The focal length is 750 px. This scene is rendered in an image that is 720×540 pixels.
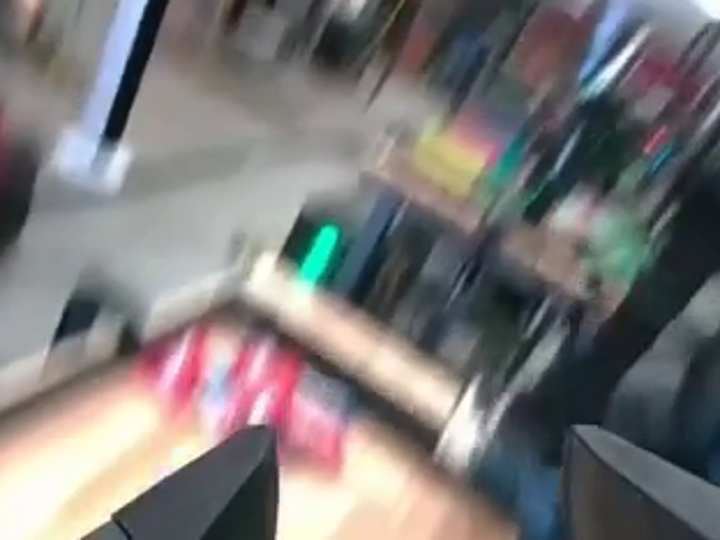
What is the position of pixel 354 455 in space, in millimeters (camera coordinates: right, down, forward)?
(-6, 189, 747)

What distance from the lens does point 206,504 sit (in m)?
0.076

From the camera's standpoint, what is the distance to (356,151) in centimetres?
525.5

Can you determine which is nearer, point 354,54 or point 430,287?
point 430,287

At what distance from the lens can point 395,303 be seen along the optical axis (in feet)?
8.992

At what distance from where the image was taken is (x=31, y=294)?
2262 mm

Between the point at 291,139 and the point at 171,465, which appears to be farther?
the point at 291,139

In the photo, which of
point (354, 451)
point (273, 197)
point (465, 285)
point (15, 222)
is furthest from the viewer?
point (273, 197)

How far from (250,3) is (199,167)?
7.147 feet

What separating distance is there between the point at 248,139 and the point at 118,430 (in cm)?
397.2

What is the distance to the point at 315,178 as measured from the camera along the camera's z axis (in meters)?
4.402

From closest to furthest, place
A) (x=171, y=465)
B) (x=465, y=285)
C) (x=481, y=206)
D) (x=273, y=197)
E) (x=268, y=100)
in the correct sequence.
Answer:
(x=171, y=465), (x=481, y=206), (x=465, y=285), (x=273, y=197), (x=268, y=100)

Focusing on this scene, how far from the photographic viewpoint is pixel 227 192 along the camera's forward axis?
3620 mm

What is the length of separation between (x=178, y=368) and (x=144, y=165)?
2.921 metres

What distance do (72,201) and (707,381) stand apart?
2845 mm

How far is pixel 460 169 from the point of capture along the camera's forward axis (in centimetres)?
205.8

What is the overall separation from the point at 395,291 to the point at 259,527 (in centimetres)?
264.9

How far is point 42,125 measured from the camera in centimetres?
334.7

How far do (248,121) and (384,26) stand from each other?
1272 mm

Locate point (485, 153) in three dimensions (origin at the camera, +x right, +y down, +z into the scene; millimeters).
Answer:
(374, -343, 2262)

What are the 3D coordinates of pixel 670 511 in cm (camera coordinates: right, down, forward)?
(3.2, 2.5, 7.5)

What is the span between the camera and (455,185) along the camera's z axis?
194.2 cm

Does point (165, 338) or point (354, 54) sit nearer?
point (165, 338)
